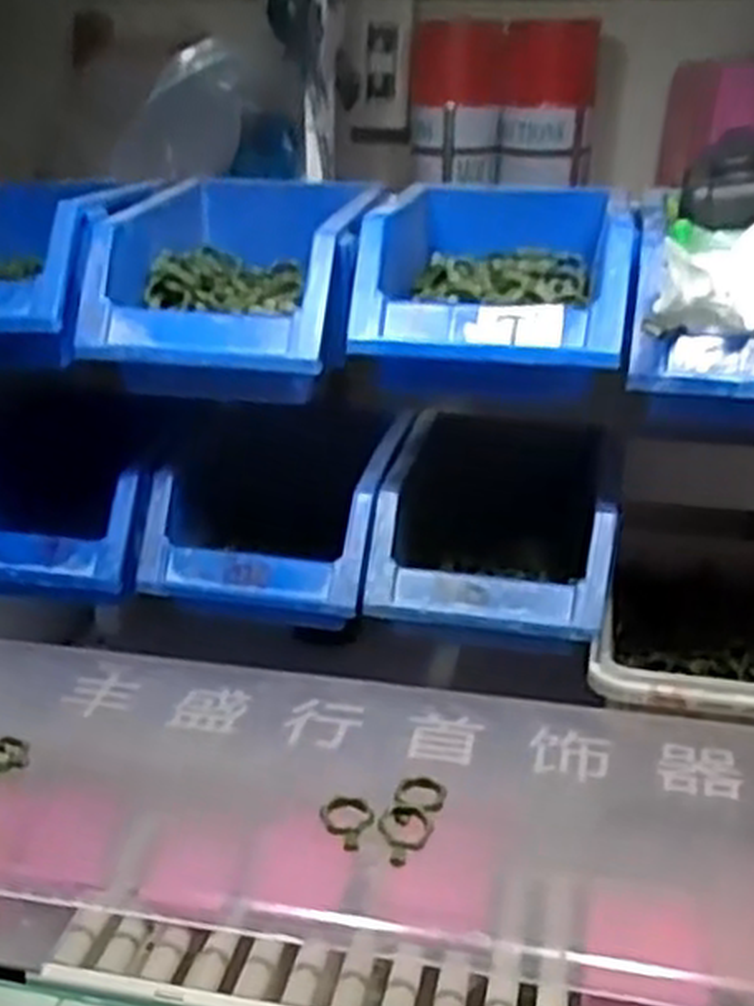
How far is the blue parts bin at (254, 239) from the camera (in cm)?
57.8
